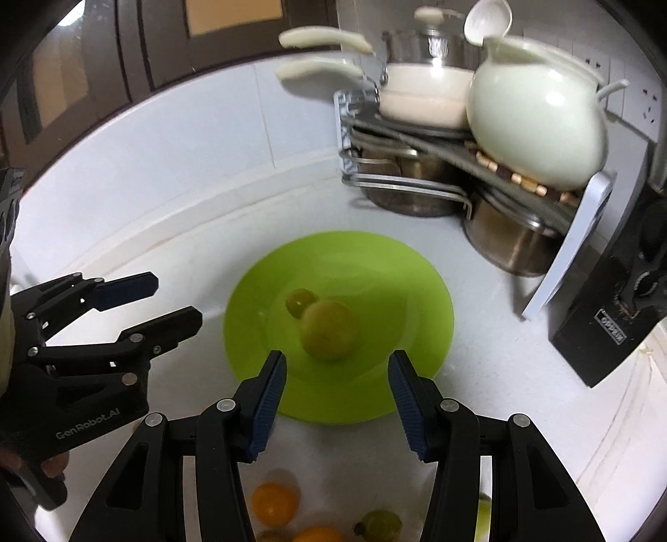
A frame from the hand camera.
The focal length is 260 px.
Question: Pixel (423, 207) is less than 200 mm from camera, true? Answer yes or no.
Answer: No.

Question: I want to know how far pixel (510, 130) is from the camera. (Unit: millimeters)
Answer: Close to 144 mm.

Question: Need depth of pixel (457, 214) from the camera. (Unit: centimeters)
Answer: Depth: 35.6 cm.

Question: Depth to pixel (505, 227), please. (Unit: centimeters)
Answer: 23.8 cm, roughly.

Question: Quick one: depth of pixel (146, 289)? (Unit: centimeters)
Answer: I'd estimate 15.0 cm.

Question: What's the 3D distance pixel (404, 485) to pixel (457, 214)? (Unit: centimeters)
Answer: I'd say 36.0 cm.

